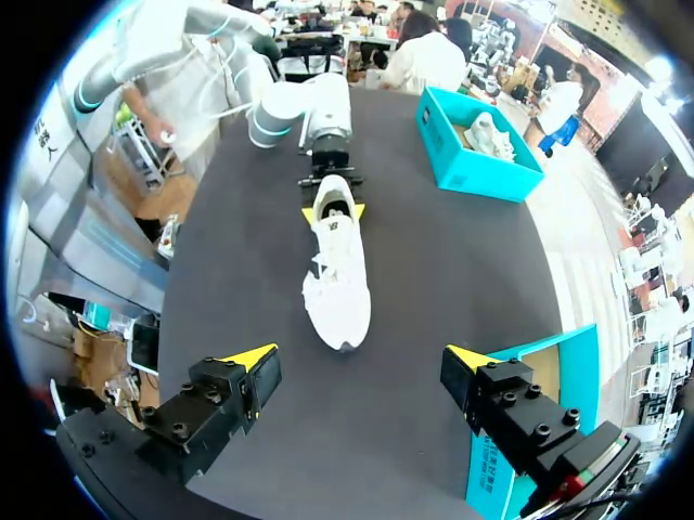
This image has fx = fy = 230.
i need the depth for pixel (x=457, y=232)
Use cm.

It's roughly 49.2 centimetres from the lens.

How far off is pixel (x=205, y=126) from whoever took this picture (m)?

Approximately 0.629 metres.

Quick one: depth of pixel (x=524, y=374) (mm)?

Maybe 62 millimetres.

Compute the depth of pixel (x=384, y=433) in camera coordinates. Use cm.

The depth is 32.1 centimetres.

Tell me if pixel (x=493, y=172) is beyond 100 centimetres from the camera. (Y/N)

N.

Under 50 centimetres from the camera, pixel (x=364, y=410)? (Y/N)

Y.

